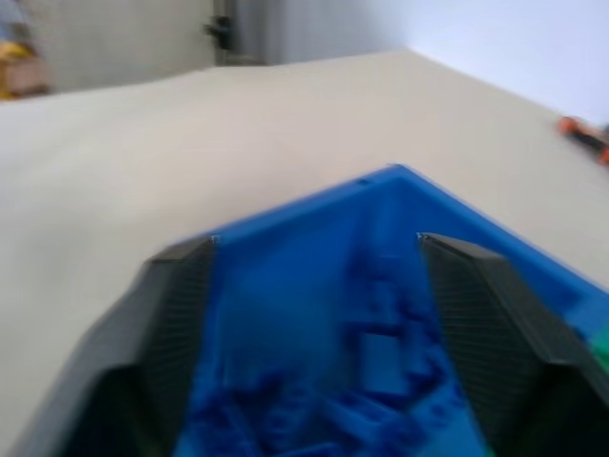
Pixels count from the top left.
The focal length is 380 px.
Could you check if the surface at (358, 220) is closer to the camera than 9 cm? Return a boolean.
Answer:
False
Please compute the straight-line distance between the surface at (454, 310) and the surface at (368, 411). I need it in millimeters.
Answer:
Approx. 113 mm.
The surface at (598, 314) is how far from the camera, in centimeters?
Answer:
Approx. 15.5 cm.
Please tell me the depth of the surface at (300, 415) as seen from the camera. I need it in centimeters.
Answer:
Approx. 17.1 cm.
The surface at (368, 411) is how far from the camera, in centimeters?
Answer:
Approx. 17.2 cm.
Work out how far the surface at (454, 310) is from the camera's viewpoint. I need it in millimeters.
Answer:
Approx. 81 mm.
